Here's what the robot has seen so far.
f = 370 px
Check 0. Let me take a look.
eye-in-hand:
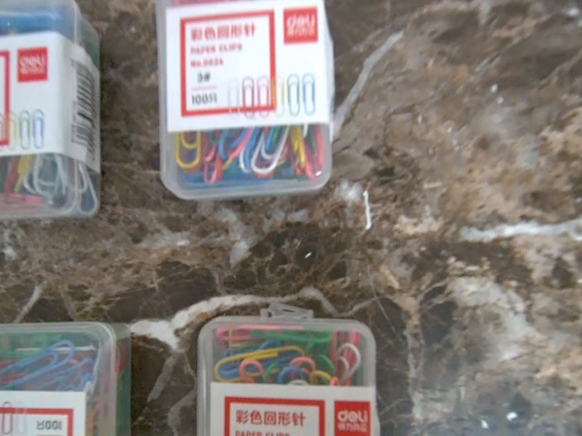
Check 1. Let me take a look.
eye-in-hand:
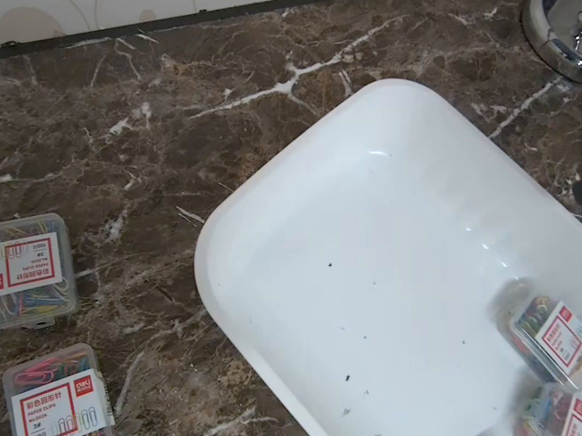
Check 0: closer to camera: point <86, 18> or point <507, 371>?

point <507, 371>

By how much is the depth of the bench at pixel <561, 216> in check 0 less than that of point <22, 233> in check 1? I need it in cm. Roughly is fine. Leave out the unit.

13

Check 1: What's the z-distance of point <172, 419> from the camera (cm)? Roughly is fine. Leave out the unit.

24

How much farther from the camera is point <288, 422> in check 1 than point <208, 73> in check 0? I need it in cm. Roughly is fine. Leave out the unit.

14

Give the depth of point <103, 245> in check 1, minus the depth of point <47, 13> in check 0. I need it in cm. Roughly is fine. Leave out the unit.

16

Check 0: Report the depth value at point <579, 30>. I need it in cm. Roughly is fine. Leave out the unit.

13

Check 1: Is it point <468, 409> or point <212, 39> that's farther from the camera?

point <212, 39>

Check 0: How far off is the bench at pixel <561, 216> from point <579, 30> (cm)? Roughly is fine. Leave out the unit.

6

